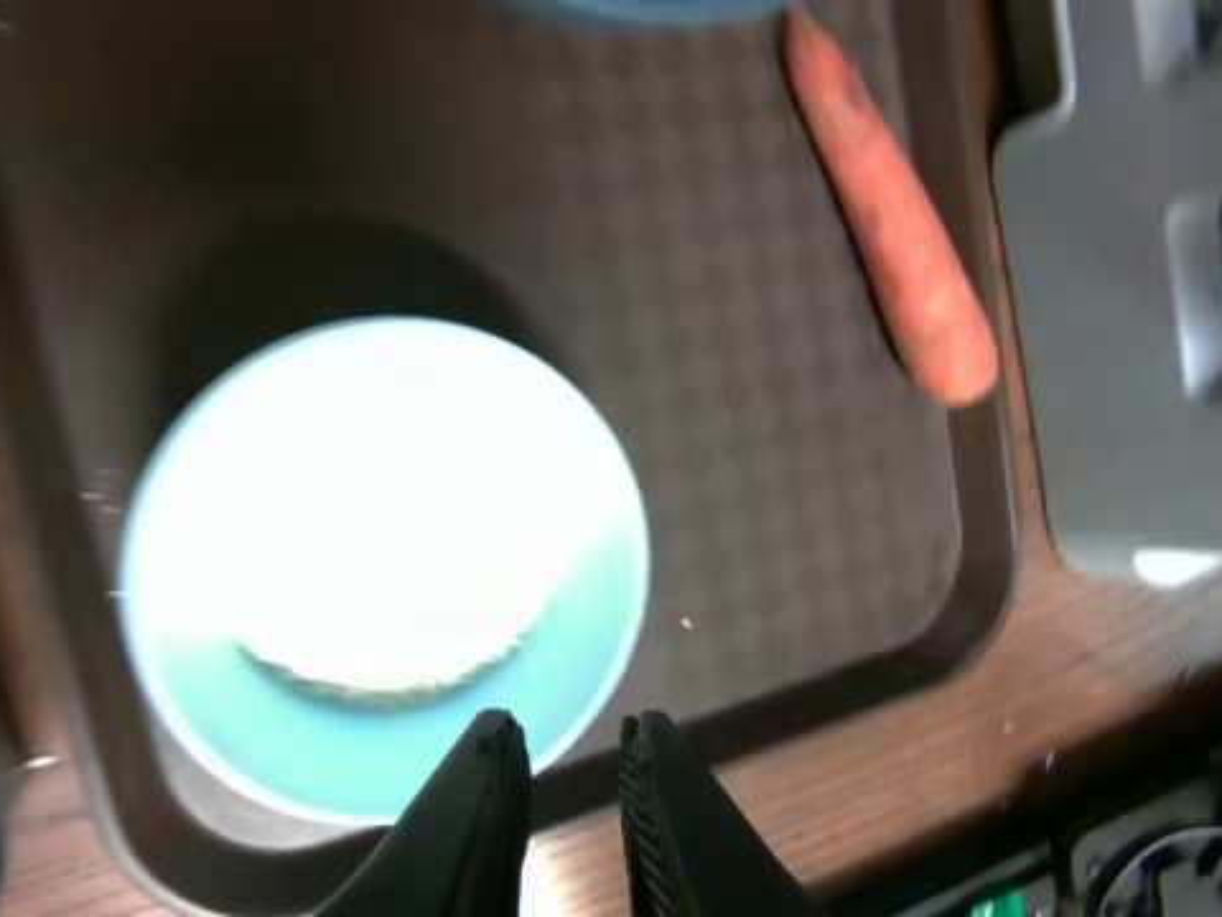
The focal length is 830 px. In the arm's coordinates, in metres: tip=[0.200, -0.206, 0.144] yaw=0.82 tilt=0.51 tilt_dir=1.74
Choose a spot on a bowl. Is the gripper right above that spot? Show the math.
Bowl: at (390, 475)
Where the gripper would land: (394, 553)
Error right in the picture ≈ -0.001 m
Error up in the picture ≈ 0.022 m
Picture right, in the arm's axes = (cos(yaw), sin(yaw)) = (cos(0.82), sin(0.82)) = (0.682, 0.731)
Picture up, in the arm's axes = (-sin(yaw), cos(yaw)) = (-0.731, 0.682)
Move = error right × picture right + error up × picture up = -0.001 × (0.682, 0.731) + 0.022 × (-0.731, 0.682) = (-0.017, 0.014) m
Goal = tip + move = (0.200, -0.206) + (-0.017, 0.014) = (0.183, -0.192) m
Length of the move = √((-0.017)² + 0.014²) = 0.022 m
Lined up (within 0.02 m)? 0.022 ≥ 0.02, so no
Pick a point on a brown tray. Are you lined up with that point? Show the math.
Brown tray: at (243, 169)
Where the gripper would land: (394, 553)
Error right in the picture ≈ -0.039 m
Error up in the picture ≈ 0.103 m
Picture right, in the arm's axes = (cos(yaw), sin(yaw)) = (cos(0.82), sin(0.82)) = (0.682, 0.731)
Picture up, in the arm's axes = (-sin(yaw), cos(yaw)) = (-0.731, 0.682)
Move = error right × picture right + error up × picture up = -0.039 × (0.682, 0.731) + 0.103 × (-0.731, 0.682) = (-0.102, 0.042) m
Goal = tip + move = (0.200, -0.206) + (-0.102, 0.042) = (0.098, -0.164) m
Length of the move = √((-0.102)² + 0.042²) = 0.110 m
Lined up (within 0.02 m)? 0.110 ≥ 0.02, so no
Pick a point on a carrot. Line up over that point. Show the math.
Carrot: at (917, 276)
Where the gripper would land: (394, 553)
Error right in the picture ≈ 0.161 m
Error up in the picture ≈ 0.083 m
Picture right, in the arm's axes = (cos(yaw), sin(yaw)) = (cos(0.82), sin(0.82)) = (0.682, 0.731)
Picture up, in the arm's axes = (-sin(yaw), cos(yaw)) = (-0.731, 0.682)
Move = error right × picture right + error up × picture up = 0.161 × (0.682, 0.731) + 0.083 × (-0.731, 0.682) = (0.049, 0.174) m
Goal = tip + move = (0.200, -0.206) + (0.049, 0.174) = (0.249, -0.032) m
Length of the move = √(0.049² + 0.174²) = 0.181 m
Lined up to begin with (within 0.02 m)? 0.181 ≥ 0.02, so no
